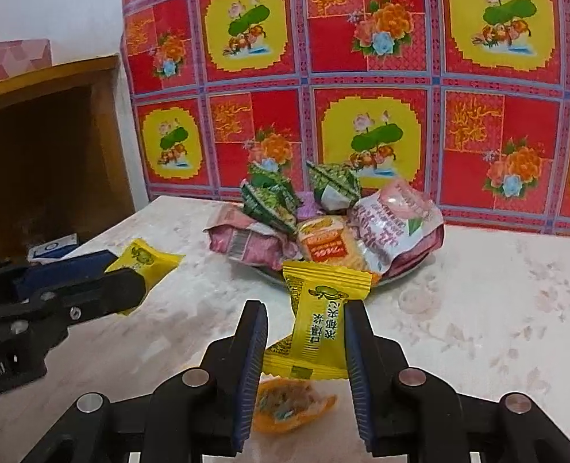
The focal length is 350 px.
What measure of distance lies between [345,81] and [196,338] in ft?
0.984

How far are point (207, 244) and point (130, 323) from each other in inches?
5.23

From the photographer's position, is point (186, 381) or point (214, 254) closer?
point (186, 381)

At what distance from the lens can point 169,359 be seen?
220mm

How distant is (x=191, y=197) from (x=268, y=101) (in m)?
0.204

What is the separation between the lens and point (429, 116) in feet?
1.113

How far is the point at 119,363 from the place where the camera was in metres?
0.215

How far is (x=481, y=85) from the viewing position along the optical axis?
0.981ft

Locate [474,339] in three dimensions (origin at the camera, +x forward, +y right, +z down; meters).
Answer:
(0.205, 0.126, 0.074)

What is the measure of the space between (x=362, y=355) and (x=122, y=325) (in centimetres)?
22.5

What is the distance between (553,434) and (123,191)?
0.636 metres

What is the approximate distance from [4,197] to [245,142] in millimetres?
594

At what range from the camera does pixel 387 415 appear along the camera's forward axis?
7.1 cm

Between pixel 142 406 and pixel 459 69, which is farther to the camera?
pixel 459 69

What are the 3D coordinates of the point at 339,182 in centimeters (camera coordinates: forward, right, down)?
(28.3, 4.5, -3.9)

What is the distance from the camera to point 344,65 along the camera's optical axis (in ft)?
1.158

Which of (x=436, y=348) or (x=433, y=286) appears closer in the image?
(x=436, y=348)

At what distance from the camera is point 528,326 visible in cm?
20.1

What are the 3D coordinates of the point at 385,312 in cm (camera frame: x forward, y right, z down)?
(24.5, 7.2, 6.0)

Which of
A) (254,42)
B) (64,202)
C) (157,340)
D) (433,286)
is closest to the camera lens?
(157,340)

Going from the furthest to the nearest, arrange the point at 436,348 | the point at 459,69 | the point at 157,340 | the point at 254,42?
1. the point at 254,42
2. the point at 459,69
3. the point at 157,340
4. the point at 436,348

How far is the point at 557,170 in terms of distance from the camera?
0.296 meters

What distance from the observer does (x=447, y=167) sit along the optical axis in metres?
0.354
